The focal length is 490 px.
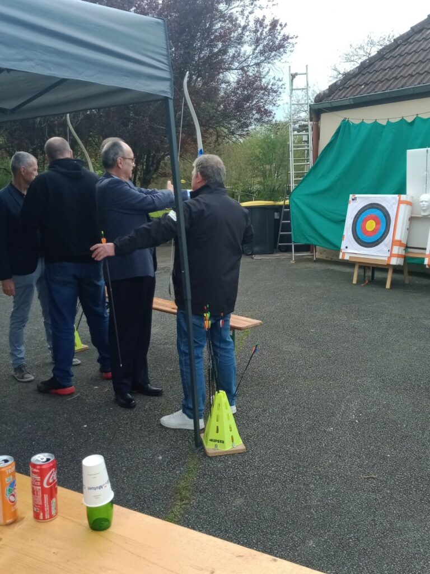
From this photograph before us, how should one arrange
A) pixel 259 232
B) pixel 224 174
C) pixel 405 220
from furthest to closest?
pixel 259 232
pixel 405 220
pixel 224 174

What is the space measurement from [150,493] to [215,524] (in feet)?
1.38

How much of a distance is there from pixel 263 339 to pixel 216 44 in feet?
31.9

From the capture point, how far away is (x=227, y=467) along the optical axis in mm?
2746

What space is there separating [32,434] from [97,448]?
0.49 m

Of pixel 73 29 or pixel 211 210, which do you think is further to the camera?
pixel 211 210

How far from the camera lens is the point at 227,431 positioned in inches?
113

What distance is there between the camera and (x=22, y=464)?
279 centimetres

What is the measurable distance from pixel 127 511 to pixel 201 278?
62.0 inches

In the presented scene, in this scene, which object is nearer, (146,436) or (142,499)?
(142,499)

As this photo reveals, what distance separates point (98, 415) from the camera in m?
3.41

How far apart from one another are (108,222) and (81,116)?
953cm

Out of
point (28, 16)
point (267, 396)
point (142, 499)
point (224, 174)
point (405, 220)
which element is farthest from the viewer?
point (405, 220)

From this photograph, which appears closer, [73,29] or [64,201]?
[73,29]

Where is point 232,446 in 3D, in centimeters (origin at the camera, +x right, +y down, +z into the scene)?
(10, 93, 289)

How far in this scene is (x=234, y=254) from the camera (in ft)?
9.96

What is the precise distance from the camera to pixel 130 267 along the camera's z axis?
3291mm

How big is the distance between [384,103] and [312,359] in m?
5.66

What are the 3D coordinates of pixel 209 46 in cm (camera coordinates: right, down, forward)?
(-13, -595, 1220)

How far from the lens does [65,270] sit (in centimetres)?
351

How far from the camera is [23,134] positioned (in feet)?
37.2

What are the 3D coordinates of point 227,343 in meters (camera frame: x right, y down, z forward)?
(0.08, 0.36, 3.16)

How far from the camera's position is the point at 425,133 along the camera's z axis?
751 cm
